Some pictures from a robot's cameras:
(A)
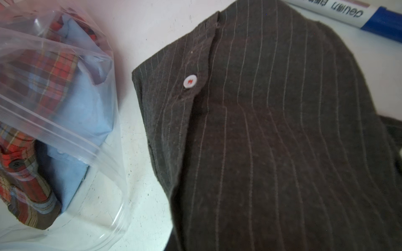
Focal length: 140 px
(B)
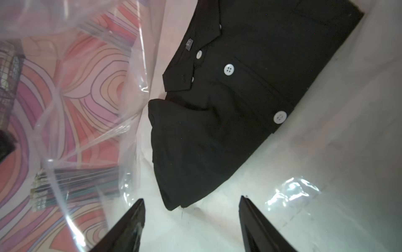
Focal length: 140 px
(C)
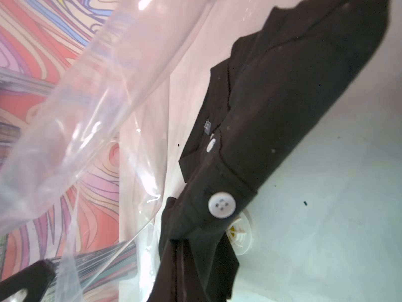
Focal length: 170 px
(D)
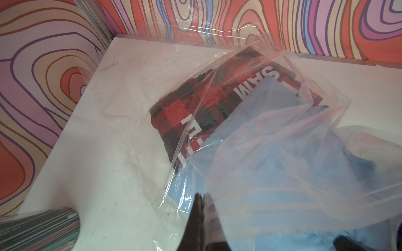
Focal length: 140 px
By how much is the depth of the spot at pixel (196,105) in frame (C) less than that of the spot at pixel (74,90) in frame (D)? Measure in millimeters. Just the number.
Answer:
88
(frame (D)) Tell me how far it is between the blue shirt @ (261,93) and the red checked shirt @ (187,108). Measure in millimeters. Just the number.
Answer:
148
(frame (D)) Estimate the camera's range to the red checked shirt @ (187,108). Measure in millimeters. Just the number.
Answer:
267
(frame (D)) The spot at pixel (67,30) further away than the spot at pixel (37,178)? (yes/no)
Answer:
yes
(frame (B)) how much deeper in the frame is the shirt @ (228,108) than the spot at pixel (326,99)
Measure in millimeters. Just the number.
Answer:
40
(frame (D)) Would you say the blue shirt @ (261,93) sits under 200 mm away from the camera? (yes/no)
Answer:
no
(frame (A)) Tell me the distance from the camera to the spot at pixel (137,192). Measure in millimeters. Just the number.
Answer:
212
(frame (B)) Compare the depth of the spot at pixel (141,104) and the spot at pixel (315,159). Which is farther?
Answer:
spot at pixel (141,104)
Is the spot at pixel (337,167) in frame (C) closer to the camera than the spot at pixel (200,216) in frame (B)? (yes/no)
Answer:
yes
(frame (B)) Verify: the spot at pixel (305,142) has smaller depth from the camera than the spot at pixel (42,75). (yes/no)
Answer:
yes
